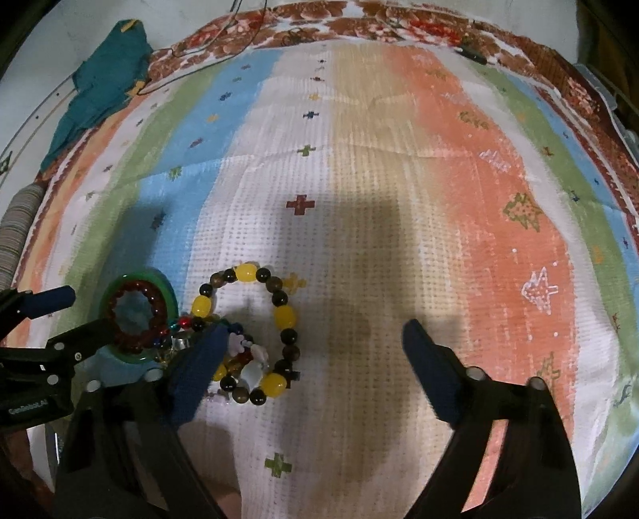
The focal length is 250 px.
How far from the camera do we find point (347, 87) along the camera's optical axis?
0.258 m

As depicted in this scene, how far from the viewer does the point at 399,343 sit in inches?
5.15

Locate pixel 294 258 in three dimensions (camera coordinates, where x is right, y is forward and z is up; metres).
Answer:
(-0.016, 0.158, 0.001)

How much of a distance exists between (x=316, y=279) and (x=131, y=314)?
157 millimetres

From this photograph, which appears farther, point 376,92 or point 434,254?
point 376,92

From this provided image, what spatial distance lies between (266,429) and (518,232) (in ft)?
0.752

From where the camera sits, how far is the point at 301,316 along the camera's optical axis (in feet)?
0.466

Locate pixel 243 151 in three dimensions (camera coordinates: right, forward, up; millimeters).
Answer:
(-73, 213, 105)

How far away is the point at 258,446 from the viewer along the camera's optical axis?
0.358ft

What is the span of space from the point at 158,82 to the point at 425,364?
77.5 centimetres

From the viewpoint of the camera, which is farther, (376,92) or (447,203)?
(376,92)

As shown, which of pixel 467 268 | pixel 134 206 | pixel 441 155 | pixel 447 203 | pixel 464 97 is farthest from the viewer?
pixel 464 97

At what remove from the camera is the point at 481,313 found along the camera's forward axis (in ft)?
0.433

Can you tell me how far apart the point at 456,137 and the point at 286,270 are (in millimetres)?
212

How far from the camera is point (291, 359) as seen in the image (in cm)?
13.0

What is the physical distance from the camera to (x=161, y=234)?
0.606 feet

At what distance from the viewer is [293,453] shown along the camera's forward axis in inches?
4.15

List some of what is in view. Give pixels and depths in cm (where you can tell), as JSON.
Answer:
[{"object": "striped cloth", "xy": [399, 199], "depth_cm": 16.9}, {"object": "mixed beads", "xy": [243, 351], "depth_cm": 13.0}, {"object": "yellow bracelet", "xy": [279, 315]}]
